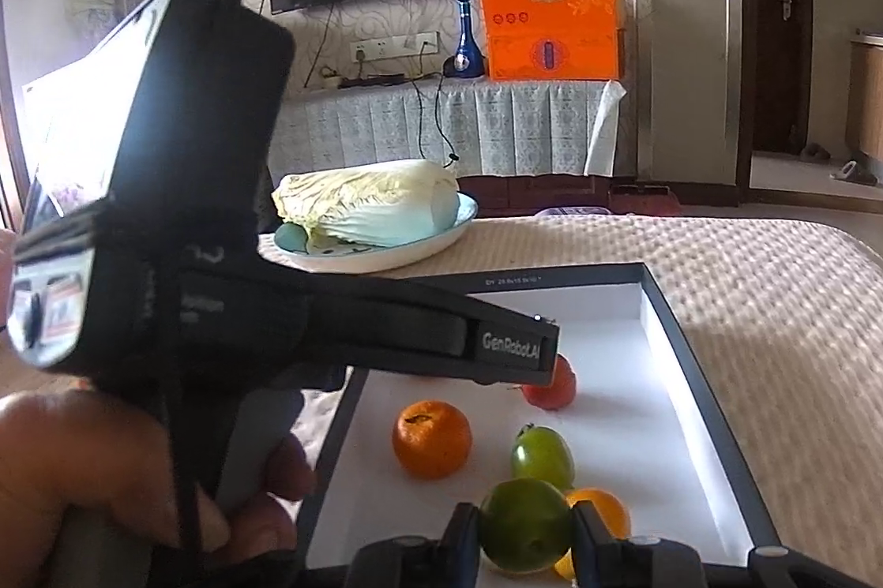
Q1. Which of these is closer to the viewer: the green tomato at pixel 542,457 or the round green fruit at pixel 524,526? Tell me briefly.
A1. Closer: the round green fruit

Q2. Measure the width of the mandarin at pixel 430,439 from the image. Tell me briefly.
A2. About 38 millimetres across.

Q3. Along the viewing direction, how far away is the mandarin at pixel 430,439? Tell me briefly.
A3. Around 265 millimetres.

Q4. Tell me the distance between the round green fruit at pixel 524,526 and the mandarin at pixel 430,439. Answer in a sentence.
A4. It comes to 149 millimetres.

